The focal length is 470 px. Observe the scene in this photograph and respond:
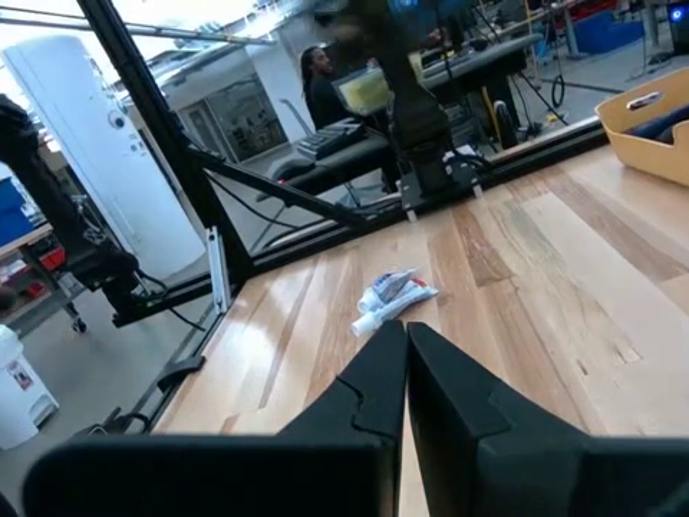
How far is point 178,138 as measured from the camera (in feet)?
2.431

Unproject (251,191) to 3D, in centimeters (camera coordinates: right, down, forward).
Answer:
(-16.2, -11.7, 83.0)

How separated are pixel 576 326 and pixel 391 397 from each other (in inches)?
13.44

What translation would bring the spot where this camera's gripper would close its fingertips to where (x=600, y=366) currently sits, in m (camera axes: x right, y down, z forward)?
(0.162, 0.055, 0.205)

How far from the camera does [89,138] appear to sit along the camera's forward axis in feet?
12.452

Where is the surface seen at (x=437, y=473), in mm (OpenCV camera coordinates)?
(16, 36, 77)

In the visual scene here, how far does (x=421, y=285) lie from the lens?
20.28 inches

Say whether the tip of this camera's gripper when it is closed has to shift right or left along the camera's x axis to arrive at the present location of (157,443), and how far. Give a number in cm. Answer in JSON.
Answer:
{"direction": "left", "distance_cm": 2.9}

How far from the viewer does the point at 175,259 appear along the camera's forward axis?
436.3 cm

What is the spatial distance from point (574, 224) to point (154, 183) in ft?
13.727

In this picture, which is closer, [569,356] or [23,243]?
[569,356]

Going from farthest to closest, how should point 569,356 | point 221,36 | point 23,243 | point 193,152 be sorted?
point 221,36 > point 23,243 > point 193,152 > point 569,356

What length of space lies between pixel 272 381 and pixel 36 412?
9.465 feet

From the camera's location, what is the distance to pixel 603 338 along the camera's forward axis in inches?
13.25

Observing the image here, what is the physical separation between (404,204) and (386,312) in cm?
30.1

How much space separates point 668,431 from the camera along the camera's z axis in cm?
25.2

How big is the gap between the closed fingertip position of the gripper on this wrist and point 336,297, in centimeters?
49.4

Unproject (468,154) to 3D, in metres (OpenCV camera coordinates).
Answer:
(0.207, -0.173, 0.770)

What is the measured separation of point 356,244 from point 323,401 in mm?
688

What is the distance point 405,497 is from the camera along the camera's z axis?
0.288 meters

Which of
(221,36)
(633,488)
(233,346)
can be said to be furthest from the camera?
(221,36)

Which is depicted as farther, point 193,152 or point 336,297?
point 193,152

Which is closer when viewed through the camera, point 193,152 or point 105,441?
point 105,441

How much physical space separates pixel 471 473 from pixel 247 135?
5456 millimetres

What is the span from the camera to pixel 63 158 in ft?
12.337

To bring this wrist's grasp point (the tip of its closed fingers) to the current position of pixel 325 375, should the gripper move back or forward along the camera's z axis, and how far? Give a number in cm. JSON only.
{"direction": "forward", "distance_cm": 34.2}

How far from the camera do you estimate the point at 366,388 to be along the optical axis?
0.071m
